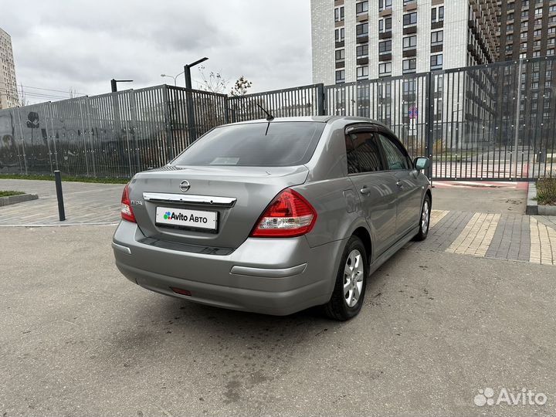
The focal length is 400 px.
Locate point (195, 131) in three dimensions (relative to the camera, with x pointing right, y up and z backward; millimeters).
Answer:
(-3158, 2951, -15453)

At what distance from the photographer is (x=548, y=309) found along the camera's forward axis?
3.31m

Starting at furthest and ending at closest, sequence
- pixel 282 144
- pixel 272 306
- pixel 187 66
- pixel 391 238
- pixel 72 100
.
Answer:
pixel 72 100
pixel 187 66
pixel 391 238
pixel 282 144
pixel 272 306

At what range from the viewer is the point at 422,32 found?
5359 cm

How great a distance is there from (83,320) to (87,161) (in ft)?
53.8

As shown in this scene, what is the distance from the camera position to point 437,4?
170 feet

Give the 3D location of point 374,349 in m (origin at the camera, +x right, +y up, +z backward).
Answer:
(0.66, -0.96, -2.73)

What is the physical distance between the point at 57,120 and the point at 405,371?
2062 cm

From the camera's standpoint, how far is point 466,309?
132 inches

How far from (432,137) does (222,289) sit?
11116 mm

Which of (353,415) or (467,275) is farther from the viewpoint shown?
(467,275)

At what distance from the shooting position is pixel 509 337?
112 inches

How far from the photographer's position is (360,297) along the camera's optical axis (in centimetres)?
328

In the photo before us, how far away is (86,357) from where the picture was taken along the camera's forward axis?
2.73 metres

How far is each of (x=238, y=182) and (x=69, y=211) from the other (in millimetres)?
7811

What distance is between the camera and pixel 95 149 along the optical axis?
57.3ft

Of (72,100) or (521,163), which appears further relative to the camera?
(72,100)

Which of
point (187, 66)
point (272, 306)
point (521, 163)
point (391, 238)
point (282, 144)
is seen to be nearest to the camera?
point (272, 306)

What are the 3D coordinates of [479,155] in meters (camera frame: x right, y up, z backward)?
(5.88, 1.54, -11.71)

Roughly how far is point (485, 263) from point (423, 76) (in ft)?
29.3

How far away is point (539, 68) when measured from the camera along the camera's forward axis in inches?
433

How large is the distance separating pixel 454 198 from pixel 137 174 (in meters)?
8.15

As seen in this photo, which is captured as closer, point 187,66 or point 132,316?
point 132,316
